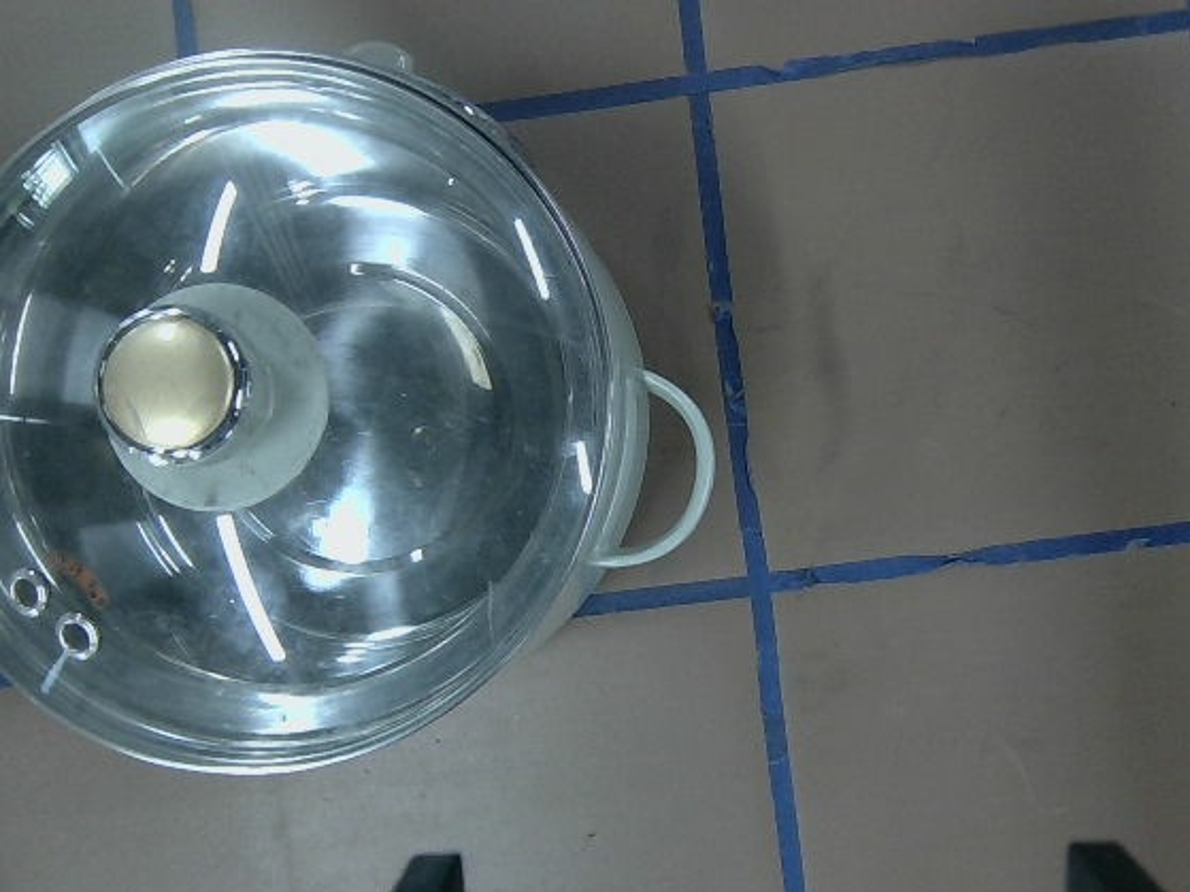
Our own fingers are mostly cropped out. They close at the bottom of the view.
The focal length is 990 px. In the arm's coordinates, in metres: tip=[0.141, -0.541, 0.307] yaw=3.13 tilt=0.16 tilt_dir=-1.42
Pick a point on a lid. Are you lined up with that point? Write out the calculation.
Lid: at (305, 352)
Where the gripper would land: (732, 665)
Offset right in the picture ~ -0.130 m
Offset up in the picture ~ 0.116 m
Picture right, in the arm's axes = (cos(yaw), sin(yaw)) = (cos(3.13), sin(3.13)) = (-1.000, 0.012)
Picture up, in the arm's axes = (-sin(yaw), cos(yaw)) = (-0.012, -1.000)
Move = offset right * picture right + offset up * picture up = -0.130 * (-1.000, 0.012) + 0.116 * (-0.012, -1.000) = (0.129, -0.118) m
Target = tip + move = (0.141, -0.541) + (0.129, -0.118) = (0.270, -0.659) m
Distance to move = sqrt(0.129**2 + (-0.118)**2) = 0.175 m
Lined up (within 0.02 m)? 0.175 >= 0.02, so no
